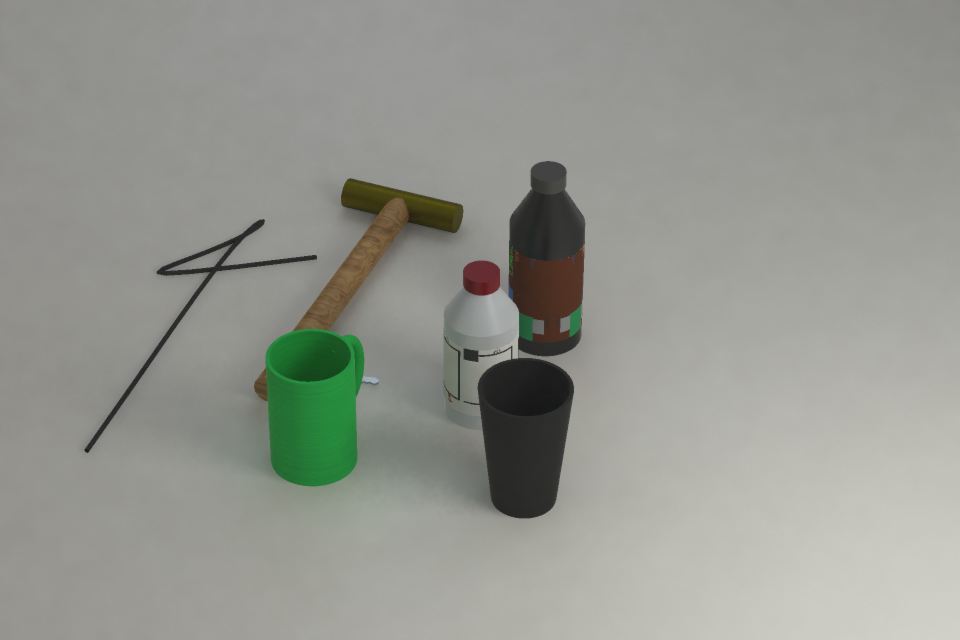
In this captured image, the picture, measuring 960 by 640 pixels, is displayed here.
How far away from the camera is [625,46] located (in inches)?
110.10

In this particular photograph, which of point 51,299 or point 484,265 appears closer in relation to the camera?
point 484,265

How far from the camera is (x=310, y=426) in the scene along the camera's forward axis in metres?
2.227

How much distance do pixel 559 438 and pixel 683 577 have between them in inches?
5.71

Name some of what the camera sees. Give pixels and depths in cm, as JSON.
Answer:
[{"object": "cup", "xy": [524, 433], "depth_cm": 216.9}, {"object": "hammer", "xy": [371, 246], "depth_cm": 248.5}]

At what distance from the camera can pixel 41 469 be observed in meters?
2.280

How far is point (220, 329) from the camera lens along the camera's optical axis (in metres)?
2.428

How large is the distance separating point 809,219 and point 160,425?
0.641 metres

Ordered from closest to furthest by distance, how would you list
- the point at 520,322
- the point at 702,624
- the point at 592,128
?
the point at 702,624 < the point at 520,322 < the point at 592,128

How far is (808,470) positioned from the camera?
2284mm

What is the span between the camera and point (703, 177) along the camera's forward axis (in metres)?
2.616

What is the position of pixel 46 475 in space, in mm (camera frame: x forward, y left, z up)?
(2274, 352, -126)

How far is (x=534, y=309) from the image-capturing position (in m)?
2.372

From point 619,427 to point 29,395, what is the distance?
1.629 ft

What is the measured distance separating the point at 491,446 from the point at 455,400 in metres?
0.124

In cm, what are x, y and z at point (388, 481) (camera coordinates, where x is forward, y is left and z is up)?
(227.1, 7.4, -13.1)

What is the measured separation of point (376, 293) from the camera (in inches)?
97.27

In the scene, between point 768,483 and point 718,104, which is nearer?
point 768,483
